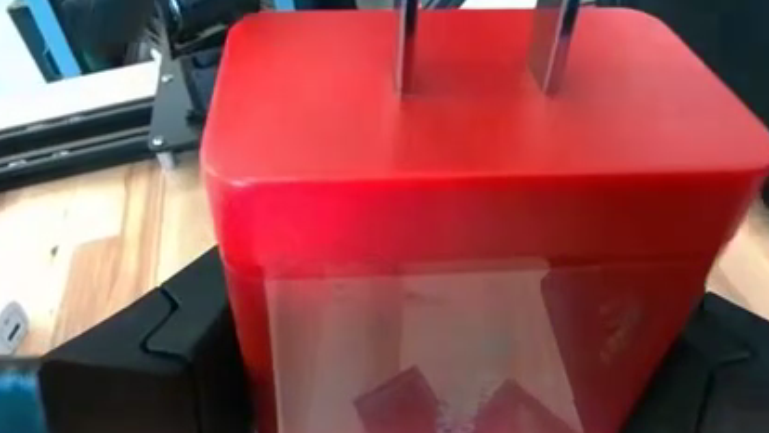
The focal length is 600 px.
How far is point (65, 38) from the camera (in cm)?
142.6
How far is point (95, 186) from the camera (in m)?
0.496
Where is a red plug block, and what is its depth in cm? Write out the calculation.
Position in the image: (483, 158)
Edges: (218, 240), (729, 240)
Apparent size = 729 - 218 = 511 px
Physical size ~ 4.1 cm
Distance = focal length * physical size / apparent size = 600 * 4.1 / 511 = 4.8 cm
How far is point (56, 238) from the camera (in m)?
0.449
